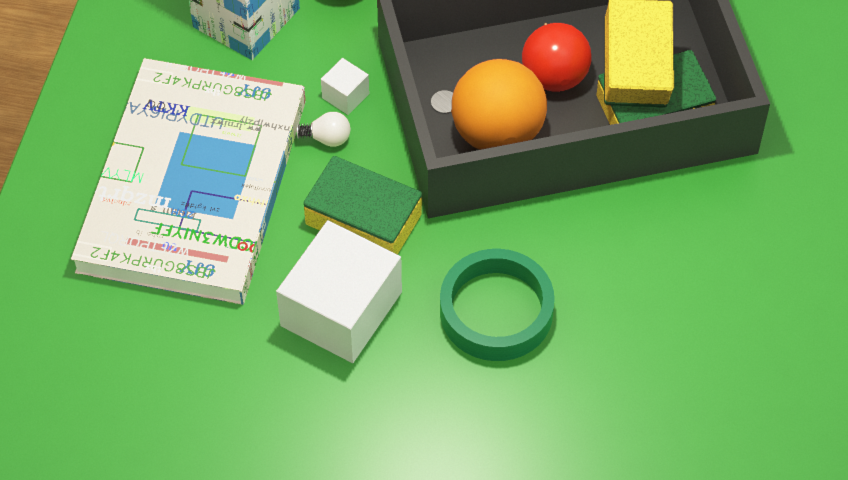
Need depth of the box at (x=339, y=291) from the camera. I need it in metres. Roughly is fine. Number only.
1.6
How far back from the lens is the sponge at (x=363, y=204), in metres? Roughly is fine. Number only.
1.7
Camera-to-book at (x=190, y=181) range, in metres? Roughly is fine. Number only.
1.7
The box at (x=339, y=291) from the sponge at (x=363, y=204), distance, in metres? Roughly is fine. Number only.
0.1
